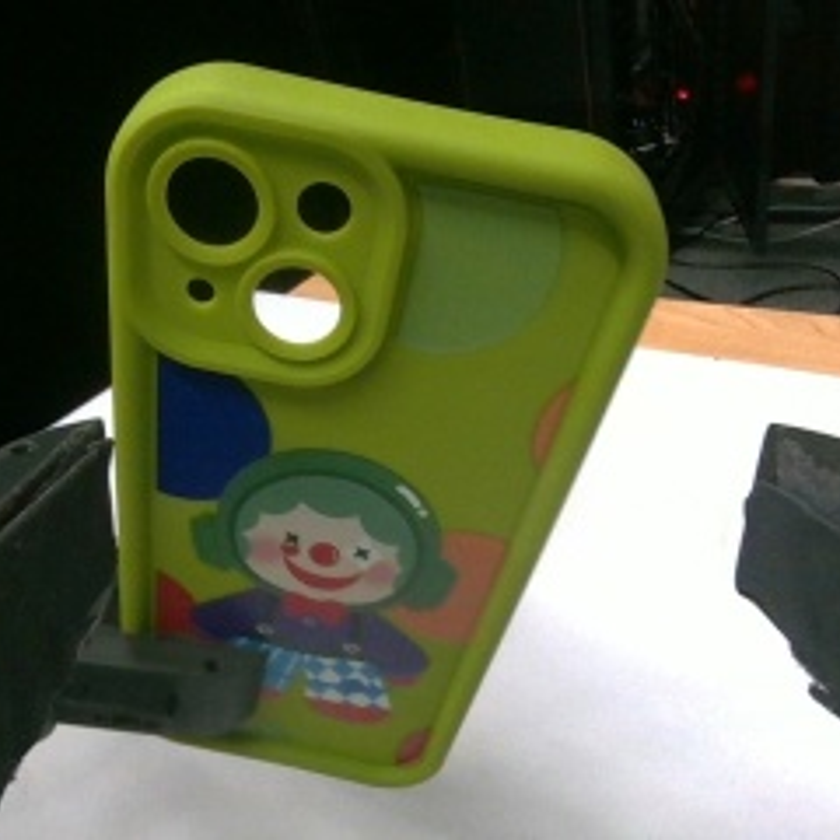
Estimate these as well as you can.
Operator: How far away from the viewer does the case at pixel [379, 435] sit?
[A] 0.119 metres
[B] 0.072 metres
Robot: [A] 0.119 metres
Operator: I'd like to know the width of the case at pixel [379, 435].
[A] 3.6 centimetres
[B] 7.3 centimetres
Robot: [B] 7.3 centimetres
